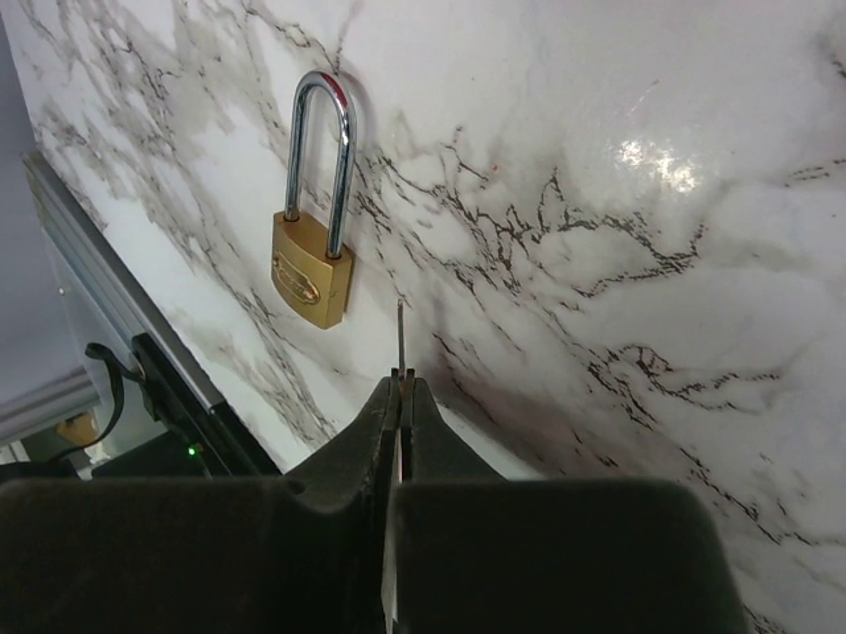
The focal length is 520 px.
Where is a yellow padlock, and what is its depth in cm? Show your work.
Pixel: (312, 260)
Edge pixels: (310, 321), (320, 71)
Apparent size = √((320 - 310)² + (321 - 71)²) = 250 px
Physical size ≈ 7.3 cm
Distance from the camera = focal length · physical size / apparent size = 520 · 7.3 / 250 = 15.2 cm
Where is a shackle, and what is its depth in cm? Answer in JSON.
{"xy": [312, 79], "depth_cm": 13.0}
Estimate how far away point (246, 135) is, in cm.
17.1
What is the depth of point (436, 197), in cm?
12.3
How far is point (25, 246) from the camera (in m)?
0.464
